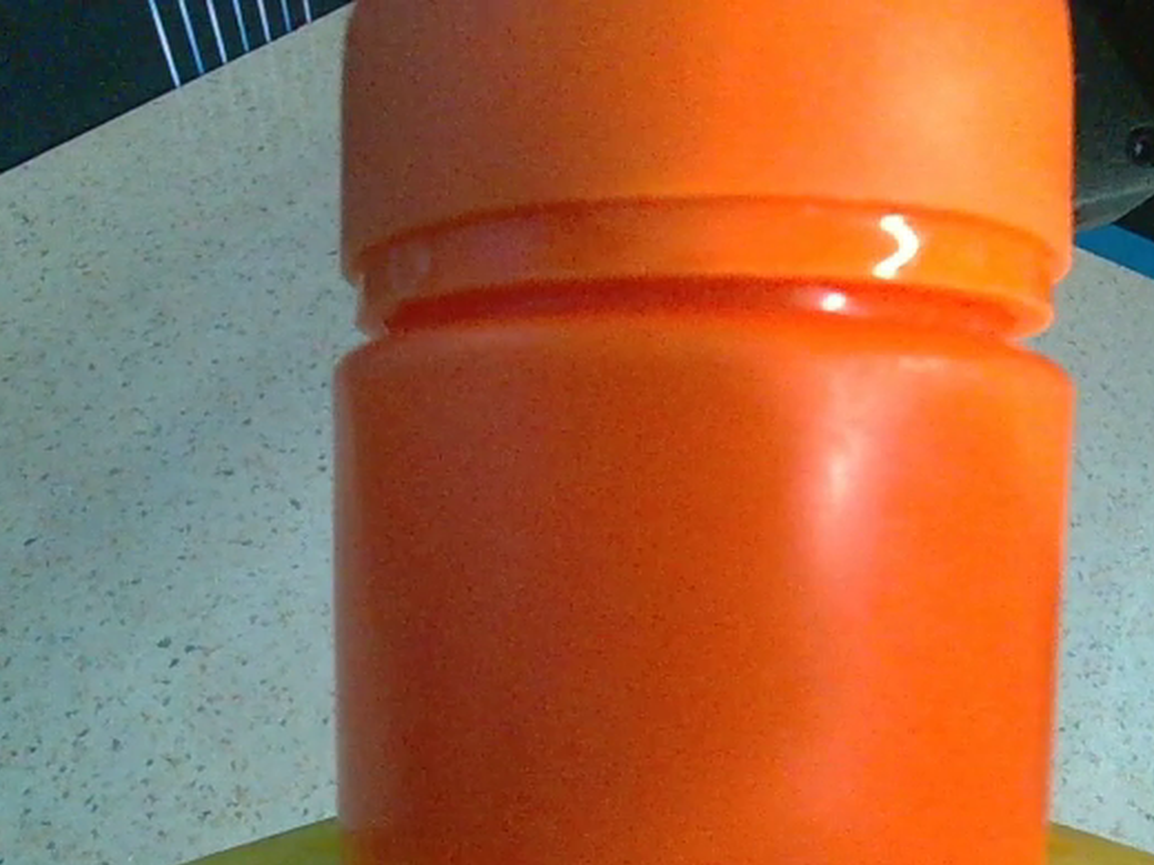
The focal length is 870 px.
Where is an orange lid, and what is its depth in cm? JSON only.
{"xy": [507, 105], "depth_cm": 4.8}
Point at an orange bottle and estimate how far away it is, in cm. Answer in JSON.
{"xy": [704, 442], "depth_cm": 4.6}
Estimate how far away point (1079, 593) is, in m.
0.386
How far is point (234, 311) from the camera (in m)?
0.402
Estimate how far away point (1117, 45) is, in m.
0.121
